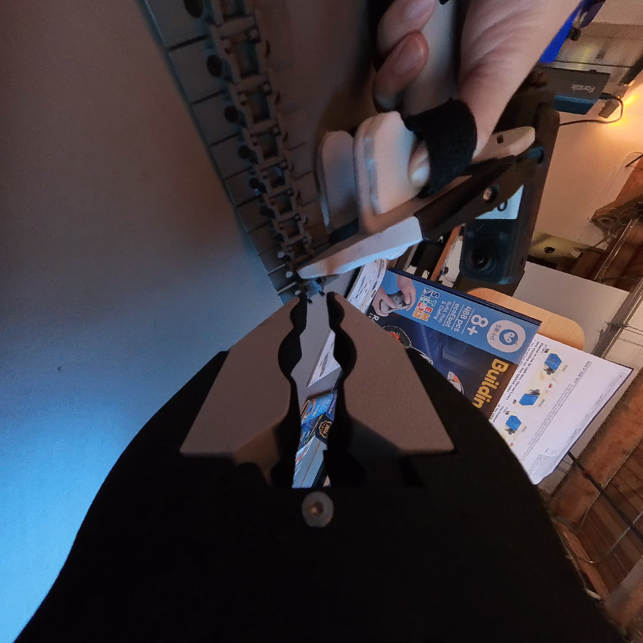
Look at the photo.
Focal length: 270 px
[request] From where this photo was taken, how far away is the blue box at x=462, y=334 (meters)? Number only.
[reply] 0.395
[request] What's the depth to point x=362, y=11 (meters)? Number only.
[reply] 0.133
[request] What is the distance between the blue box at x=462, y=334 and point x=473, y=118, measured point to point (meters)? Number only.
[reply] 0.334
